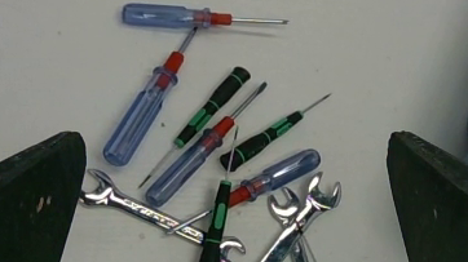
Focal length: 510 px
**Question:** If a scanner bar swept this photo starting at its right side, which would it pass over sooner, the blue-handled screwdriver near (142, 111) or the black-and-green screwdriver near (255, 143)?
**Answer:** the black-and-green screwdriver

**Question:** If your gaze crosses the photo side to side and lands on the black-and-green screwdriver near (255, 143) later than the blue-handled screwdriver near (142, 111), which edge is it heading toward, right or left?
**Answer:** right

